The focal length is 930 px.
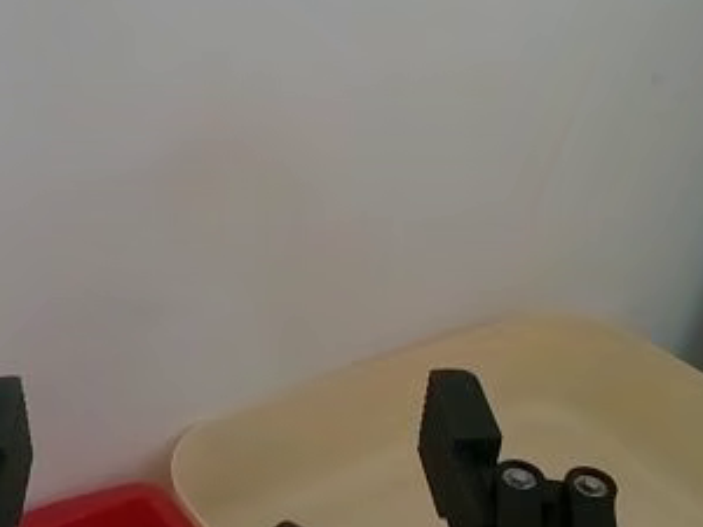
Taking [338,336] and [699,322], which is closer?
[338,336]

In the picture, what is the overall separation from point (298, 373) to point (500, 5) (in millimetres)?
226

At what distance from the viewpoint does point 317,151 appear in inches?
18.20

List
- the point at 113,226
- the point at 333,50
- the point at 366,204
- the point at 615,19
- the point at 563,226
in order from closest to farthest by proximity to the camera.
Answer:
the point at 113,226
the point at 333,50
the point at 366,204
the point at 615,19
the point at 563,226

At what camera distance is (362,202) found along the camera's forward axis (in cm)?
50.6

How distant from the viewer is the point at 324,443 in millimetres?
574

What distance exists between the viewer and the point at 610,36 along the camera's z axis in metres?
0.589

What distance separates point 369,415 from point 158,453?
16.2 centimetres

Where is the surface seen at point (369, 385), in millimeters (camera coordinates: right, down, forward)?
(10, 77, 585)

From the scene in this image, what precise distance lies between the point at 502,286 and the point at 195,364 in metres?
0.256

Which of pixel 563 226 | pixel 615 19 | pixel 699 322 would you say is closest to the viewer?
pixel 615 19

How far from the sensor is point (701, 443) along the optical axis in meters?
0.622

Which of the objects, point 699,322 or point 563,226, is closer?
point 563,226

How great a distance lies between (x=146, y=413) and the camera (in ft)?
1.509

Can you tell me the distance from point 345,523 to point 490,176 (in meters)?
0.234

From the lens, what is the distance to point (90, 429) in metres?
0.436

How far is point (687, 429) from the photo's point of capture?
0.629 metres

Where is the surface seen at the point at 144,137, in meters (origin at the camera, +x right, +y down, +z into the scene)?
(-0.087, -0.053, 0.384)

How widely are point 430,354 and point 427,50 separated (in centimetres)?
21.5

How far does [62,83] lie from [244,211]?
0.410 feet

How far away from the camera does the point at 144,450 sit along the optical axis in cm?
47.1

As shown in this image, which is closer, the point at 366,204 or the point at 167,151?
the point at 167,151

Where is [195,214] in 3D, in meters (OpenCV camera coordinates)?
(-0.073, -0.023, 0.424)
